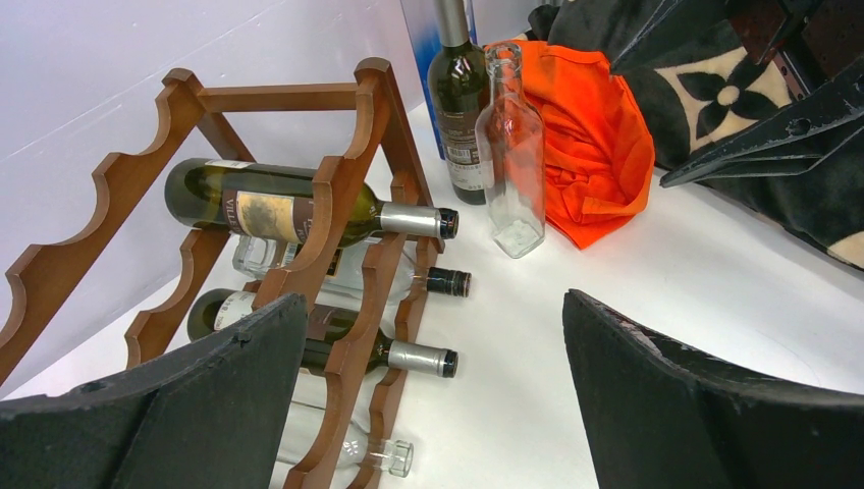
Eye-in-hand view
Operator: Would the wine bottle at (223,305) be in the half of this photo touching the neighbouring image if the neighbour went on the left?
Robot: yes
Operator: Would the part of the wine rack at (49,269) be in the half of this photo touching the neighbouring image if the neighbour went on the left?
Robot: yes
